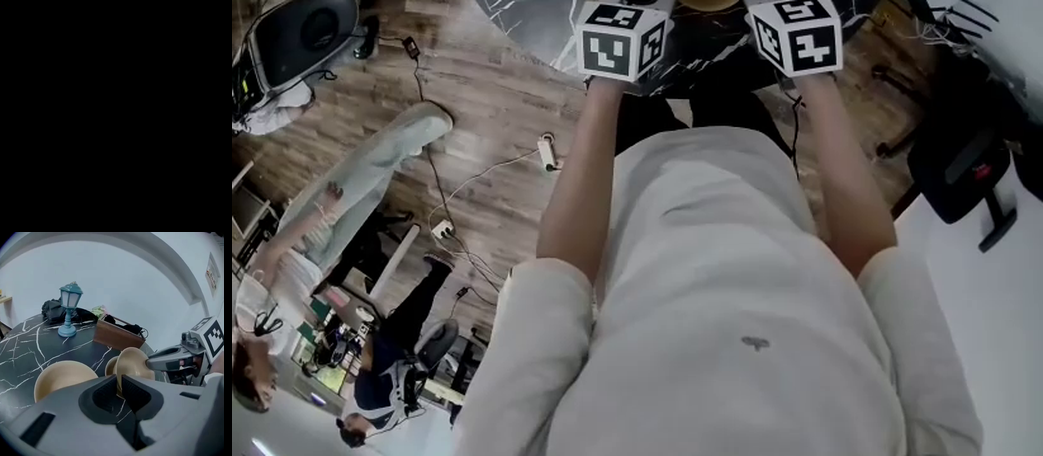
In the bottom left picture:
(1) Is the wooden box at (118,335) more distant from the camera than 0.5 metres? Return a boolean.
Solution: false
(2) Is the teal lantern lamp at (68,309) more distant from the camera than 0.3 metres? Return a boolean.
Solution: false
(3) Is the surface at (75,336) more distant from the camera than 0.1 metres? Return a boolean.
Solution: true
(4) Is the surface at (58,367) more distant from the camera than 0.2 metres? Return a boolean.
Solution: false
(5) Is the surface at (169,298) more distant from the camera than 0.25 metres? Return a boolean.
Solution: true
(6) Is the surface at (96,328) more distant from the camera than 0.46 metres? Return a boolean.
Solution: false
